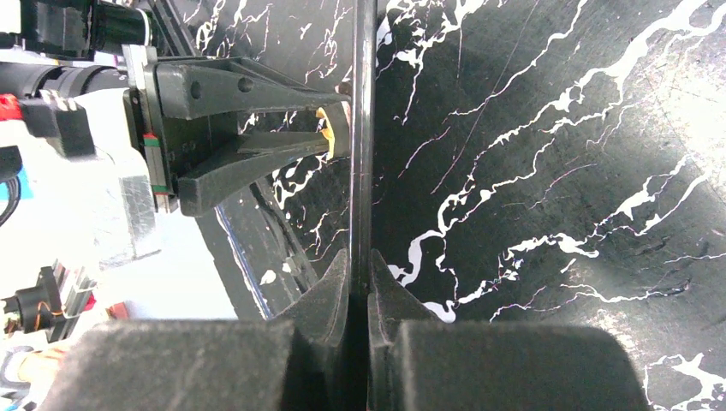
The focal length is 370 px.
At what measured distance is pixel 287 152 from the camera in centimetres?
23.0

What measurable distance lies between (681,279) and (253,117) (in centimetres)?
35.8

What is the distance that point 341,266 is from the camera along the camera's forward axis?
11.9 cm

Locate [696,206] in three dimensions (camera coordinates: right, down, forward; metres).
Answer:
(0.160, -0.001, 0.176)

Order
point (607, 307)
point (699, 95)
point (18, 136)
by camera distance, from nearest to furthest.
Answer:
1. point (18, 136)
2. point (699, 95)
3. point (607, 307)

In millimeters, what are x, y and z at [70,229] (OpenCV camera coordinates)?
(-98, 7, 123)

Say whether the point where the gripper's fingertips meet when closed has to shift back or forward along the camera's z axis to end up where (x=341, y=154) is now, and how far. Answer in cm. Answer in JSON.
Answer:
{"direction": "forward", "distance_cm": 8.9}

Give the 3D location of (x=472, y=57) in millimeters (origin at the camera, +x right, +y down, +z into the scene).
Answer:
(69, -97, 236)

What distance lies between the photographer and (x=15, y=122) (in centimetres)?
11.3

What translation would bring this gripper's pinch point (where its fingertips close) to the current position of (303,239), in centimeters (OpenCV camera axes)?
(-4.9, 1.1, 20.5)

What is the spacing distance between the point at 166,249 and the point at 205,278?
110 mm

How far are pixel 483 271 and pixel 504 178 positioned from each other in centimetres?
6.3

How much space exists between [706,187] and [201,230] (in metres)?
0.48

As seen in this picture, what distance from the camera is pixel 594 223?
0.667 feet

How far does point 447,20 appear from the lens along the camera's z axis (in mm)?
243

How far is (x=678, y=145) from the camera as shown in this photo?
0.584 ft

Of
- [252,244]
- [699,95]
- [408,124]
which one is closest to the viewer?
[699,95]

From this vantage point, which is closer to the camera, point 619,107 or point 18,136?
point 18,136

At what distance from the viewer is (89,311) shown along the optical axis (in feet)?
2.70

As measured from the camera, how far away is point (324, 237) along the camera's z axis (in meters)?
0.34

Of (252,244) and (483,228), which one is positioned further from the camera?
(252,244)

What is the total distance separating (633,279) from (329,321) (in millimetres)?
192

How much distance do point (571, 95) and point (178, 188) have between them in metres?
0.21

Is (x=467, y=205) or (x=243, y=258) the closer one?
(x=467, y=205)

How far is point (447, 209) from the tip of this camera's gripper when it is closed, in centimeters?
12.8

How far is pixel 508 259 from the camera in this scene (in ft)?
0.77

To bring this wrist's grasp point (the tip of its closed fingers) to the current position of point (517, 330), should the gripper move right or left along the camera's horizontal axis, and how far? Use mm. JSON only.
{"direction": "right", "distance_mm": 22}
